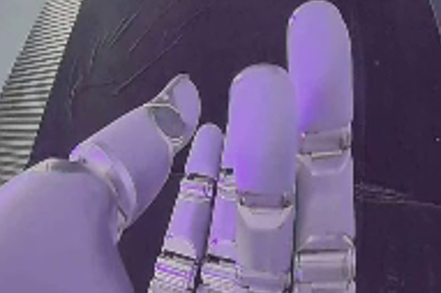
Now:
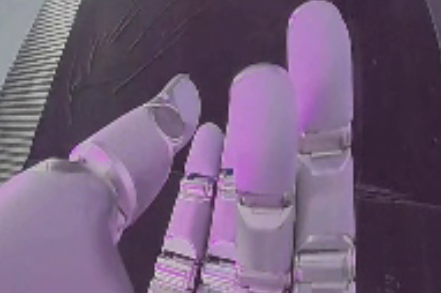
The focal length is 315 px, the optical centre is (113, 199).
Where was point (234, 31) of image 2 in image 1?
[235, 31]
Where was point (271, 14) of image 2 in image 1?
[271, 14]
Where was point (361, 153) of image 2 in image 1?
[363, 153]
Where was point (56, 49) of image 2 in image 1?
[56, 50]
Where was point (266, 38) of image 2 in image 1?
[267, 38]
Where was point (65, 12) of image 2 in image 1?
[66, 13]
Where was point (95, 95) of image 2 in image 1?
[96, 97]
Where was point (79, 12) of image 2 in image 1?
[80, 13]
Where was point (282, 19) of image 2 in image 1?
[283, 19]
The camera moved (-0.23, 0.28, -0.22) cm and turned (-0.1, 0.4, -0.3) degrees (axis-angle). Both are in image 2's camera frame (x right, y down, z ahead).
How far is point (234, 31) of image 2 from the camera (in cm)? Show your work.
Same point in image 1: (235, 31)
Lens distortion: too large to triangulate
Estimated depth ~ 92.6 cm
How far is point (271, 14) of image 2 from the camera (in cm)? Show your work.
Same point in image 1: (271, 14)
Lens distortion: too large to triangulate
Estimated depth ~ 87.6 cm
